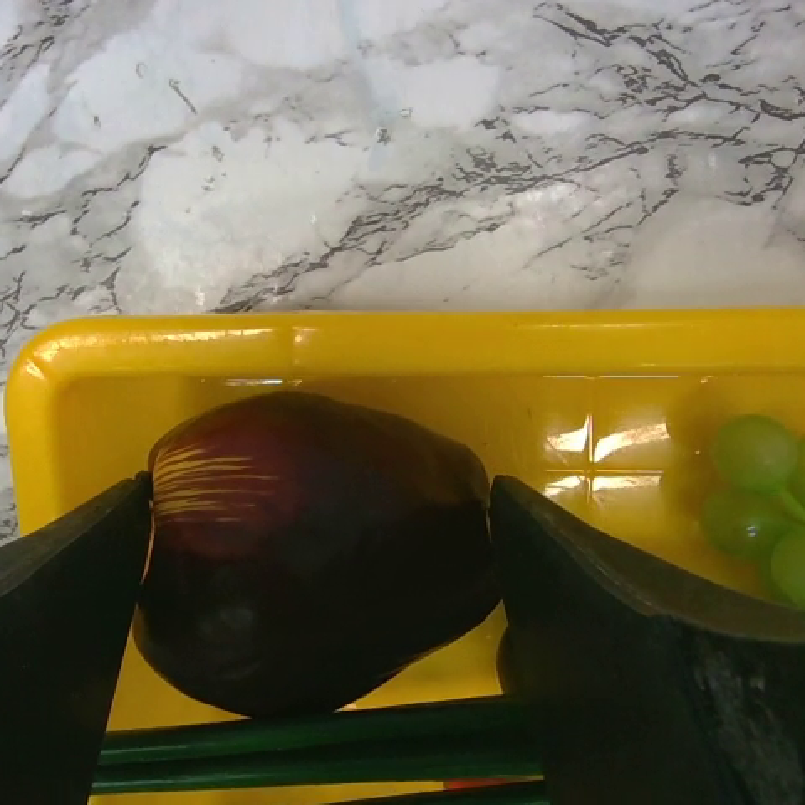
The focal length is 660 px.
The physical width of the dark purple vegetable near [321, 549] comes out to 0.069 m.
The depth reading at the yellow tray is 0.178 m.
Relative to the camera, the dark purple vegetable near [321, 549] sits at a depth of 0.120 m.
